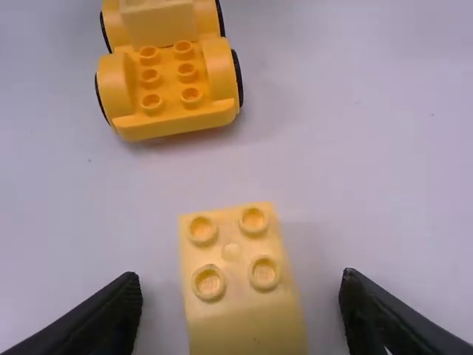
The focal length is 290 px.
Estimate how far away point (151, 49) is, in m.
0.136
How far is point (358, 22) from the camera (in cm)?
17.9
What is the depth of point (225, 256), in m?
0.087
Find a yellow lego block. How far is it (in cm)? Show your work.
Pixel: (242, 305)
Opposite edges: (182, 290), (292, 277)
Size in the image = √((292 - 182)² + (290 - 277)²) = 111 px
True size ≈ 3.2 cm
Distance from the camera = focal length · true size / size in the image = 290 · 3.2 / 111 = 8.4 cm
